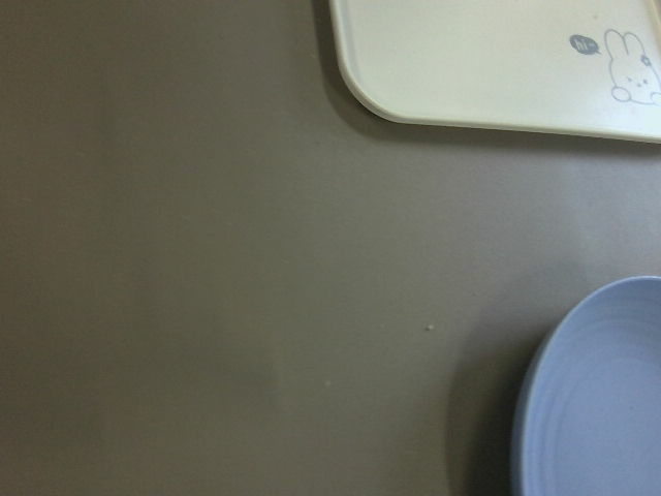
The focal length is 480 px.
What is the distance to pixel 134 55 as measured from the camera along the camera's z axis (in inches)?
10.04

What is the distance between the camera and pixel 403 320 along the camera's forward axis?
26.4cm

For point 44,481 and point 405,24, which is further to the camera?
point 405,24

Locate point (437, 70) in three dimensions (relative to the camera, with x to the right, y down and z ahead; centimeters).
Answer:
(6.9, -11.8, 31.4)

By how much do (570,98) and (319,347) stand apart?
0.257m

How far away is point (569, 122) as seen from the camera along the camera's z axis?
335 millimetres

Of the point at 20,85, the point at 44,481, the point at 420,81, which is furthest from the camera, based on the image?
the point at 420,81

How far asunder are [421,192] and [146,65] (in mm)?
169

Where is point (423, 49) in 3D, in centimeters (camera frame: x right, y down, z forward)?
(6.1, -13.2, 31.5)

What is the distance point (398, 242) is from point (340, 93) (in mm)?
96

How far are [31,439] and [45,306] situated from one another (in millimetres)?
56

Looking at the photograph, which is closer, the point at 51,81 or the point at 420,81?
the point at 51,81

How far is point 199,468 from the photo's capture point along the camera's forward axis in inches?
8.51

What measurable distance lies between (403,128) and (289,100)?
72 mm

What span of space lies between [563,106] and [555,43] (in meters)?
0.054

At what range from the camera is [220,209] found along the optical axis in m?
0.249

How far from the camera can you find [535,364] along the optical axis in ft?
0.844

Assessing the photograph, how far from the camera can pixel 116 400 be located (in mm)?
213

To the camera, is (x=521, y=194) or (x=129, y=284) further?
(x=521, y=194)

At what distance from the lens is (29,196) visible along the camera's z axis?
22.2 cm

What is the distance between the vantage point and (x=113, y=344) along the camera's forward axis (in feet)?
0.714

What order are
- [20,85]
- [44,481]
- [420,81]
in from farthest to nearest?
[420,81] > [20,85] > [44,481]

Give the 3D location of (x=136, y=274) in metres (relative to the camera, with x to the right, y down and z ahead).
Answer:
(-0.092, 0.011, 0.228)
